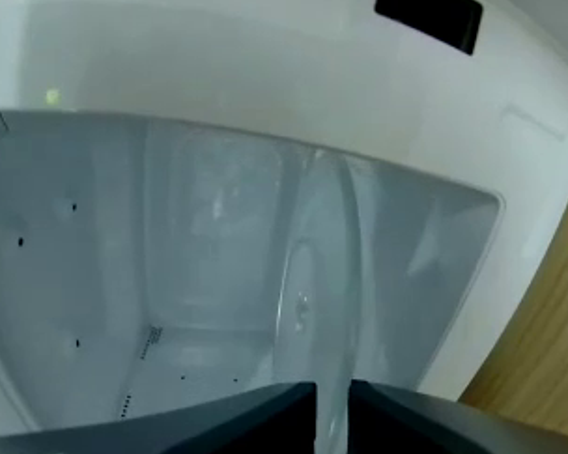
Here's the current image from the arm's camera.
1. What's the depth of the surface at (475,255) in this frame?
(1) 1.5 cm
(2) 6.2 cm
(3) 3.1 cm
(2) 6.2 cm
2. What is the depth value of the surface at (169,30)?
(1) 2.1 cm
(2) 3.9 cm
(2) 3.9 cm
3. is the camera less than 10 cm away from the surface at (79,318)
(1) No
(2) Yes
(1) No
